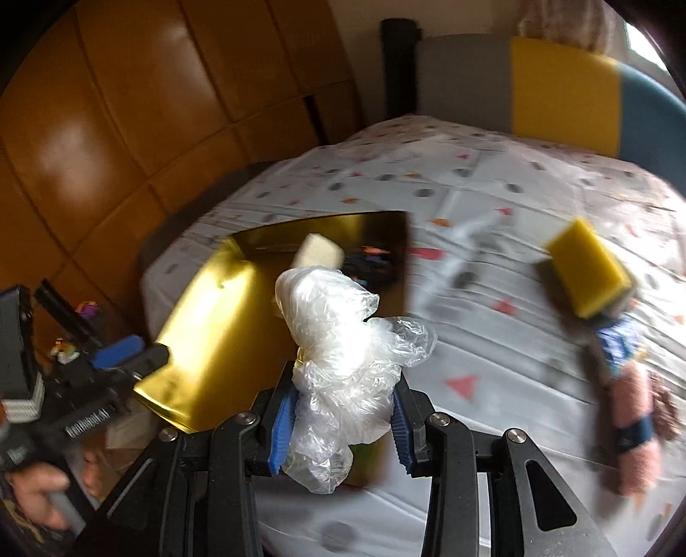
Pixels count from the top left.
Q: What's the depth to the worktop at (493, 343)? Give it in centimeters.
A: ~20.7 cm
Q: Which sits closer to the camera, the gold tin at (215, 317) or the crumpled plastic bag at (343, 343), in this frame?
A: the crumpled plastic bag
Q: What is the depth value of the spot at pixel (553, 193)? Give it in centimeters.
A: ~32.7 cm
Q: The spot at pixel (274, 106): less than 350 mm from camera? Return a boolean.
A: false
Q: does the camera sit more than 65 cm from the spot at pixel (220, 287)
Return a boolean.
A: false
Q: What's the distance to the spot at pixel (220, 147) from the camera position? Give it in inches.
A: ~31.1 in
